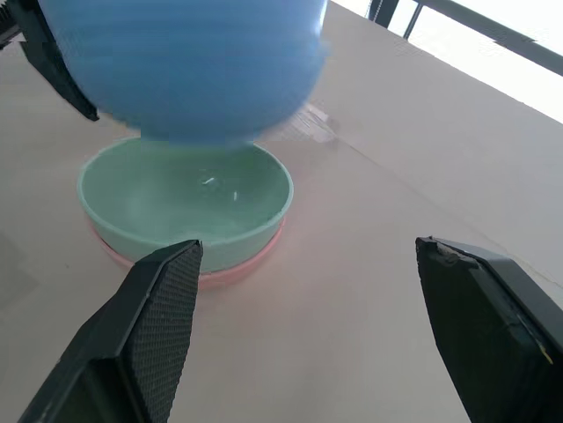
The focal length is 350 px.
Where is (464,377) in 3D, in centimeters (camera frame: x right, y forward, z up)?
(3.9, 7.3, -3.5)

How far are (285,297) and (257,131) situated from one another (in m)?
0.136

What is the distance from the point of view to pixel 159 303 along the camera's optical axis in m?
0.069

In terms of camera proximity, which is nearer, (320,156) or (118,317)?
(118,317)

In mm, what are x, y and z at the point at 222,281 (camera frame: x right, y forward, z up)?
(-41, 257, -53)

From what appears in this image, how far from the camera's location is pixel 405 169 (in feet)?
1.321

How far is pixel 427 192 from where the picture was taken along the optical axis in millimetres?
385

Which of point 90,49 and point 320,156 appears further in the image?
point 320,156

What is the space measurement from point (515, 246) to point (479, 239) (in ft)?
0.136

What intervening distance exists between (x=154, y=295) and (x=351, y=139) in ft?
1.250

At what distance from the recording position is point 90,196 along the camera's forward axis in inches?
8.44

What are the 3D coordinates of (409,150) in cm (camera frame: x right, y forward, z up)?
(16.5, 43.1, 7.5)

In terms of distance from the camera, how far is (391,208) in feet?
1.163

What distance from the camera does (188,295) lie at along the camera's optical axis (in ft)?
0.293

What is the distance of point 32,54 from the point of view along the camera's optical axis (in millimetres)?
169

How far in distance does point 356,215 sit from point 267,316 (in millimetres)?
140

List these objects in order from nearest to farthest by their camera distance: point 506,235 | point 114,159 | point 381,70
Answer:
point 114,159 → point 506,235 → point 381,70

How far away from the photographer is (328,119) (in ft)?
1.420

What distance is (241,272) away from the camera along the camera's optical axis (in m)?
0.264

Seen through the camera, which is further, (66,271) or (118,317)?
(66,271)

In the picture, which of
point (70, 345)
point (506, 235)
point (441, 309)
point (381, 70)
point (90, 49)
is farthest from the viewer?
point (381, 70)

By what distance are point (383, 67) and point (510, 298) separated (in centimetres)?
58.5

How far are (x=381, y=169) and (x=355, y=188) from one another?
0.052 meters
